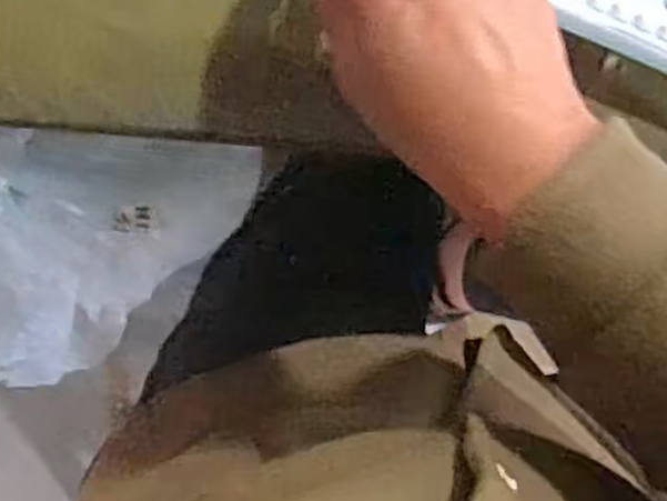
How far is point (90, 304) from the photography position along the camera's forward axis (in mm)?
852

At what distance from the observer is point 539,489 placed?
0.965 ft

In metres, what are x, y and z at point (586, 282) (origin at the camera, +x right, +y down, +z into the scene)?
(0.078, 0.010, 0.263)

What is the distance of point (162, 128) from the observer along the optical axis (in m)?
0.366

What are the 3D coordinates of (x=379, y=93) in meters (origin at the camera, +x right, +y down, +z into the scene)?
(0.015, -0.052, 0.286)

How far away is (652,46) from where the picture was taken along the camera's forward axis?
1.185ft

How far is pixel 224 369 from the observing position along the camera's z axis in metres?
0.503

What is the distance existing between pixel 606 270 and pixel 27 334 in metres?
0.682

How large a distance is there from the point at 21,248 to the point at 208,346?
0.296 meters

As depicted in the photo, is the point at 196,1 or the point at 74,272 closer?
the point at 196,1

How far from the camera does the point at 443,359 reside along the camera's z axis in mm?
460

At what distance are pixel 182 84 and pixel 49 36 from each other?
0.055m

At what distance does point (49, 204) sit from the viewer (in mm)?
761

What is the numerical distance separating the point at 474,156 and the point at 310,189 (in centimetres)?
28.4

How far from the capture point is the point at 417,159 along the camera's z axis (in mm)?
286

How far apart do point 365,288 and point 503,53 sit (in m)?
0.269

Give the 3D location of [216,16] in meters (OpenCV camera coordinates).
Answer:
(-0.049, -0.099, 0.366)

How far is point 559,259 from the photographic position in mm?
265

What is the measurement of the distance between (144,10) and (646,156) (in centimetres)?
21.4
